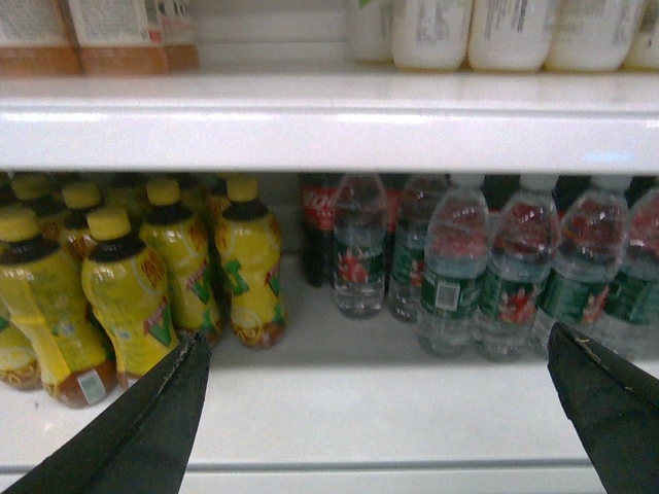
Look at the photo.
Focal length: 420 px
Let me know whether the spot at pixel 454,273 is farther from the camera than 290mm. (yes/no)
yes

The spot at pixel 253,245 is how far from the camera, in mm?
410mm

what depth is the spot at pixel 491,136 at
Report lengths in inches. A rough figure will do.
8in

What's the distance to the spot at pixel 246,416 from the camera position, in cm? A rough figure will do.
41cm

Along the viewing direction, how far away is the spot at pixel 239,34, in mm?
489mm

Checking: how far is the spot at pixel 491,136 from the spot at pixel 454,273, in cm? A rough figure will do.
22cm

